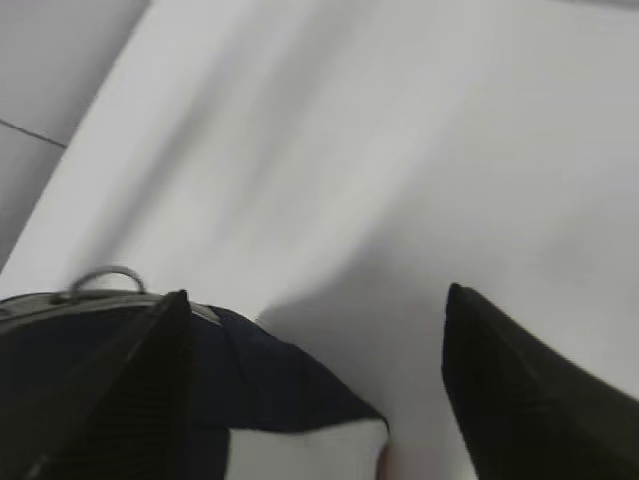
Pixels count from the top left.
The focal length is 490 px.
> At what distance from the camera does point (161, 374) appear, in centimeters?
9.9 centimeters
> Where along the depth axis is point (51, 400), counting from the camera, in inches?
2.9 inches
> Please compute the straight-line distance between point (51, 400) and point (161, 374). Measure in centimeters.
2.6 centimeters
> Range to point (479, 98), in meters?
0.289 meters
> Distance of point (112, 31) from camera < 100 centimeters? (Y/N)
Y
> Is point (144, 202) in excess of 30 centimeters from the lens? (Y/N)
Y
